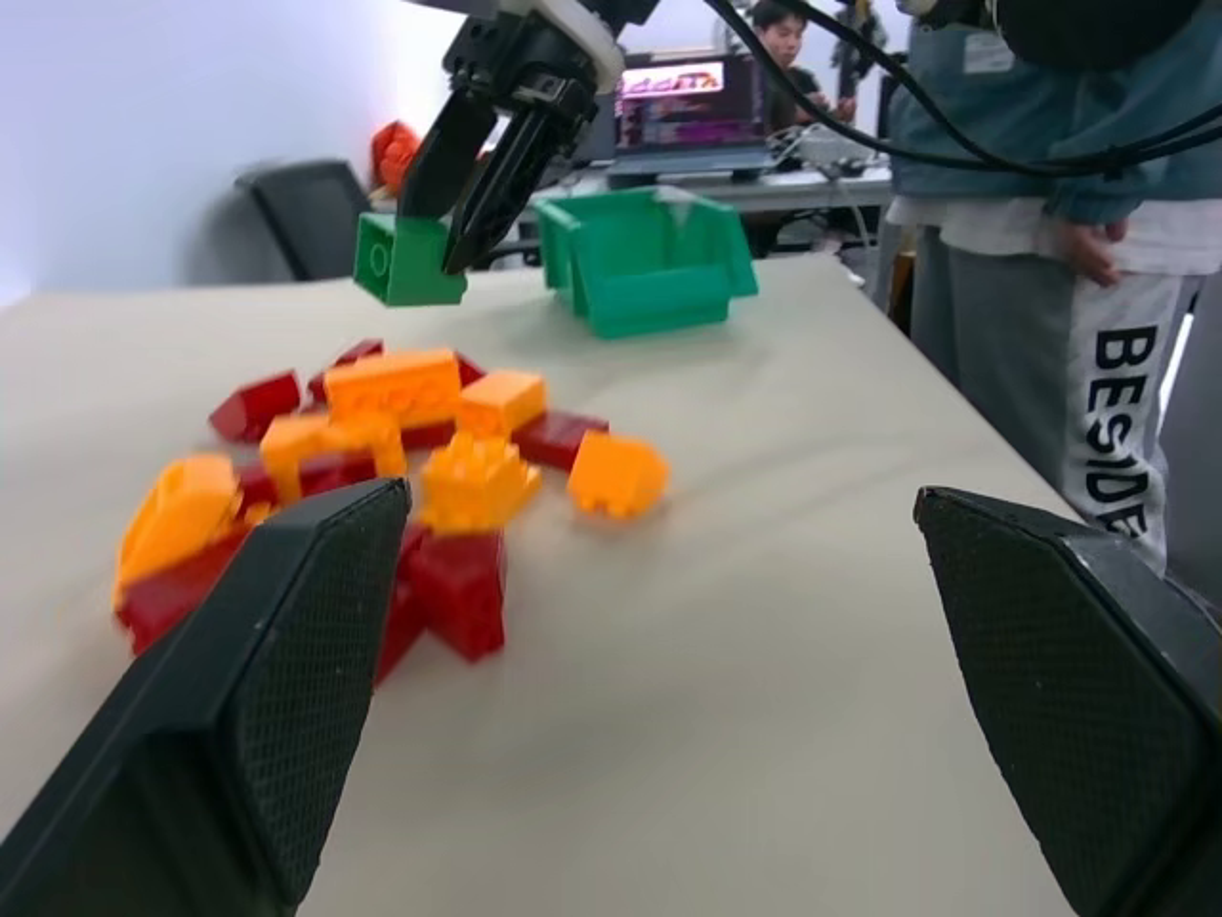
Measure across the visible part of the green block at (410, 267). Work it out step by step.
True span ≈ 3.8 cm
Edges: (410, 218), (410, 304)
Apparent span = 304 - 218 = 86 px
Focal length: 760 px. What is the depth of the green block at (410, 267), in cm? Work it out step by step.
Depth = focal length * true span / apparent span = 760 * 3.8 / 86 = 33.6 cm
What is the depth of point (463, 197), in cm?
31.0
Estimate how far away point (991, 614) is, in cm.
8.3
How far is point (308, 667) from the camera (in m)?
0.07
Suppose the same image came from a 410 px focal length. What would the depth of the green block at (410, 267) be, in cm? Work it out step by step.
Depth = focal length * true span / apparent span = 410 * 3.8 / 86 = 18.1 cm
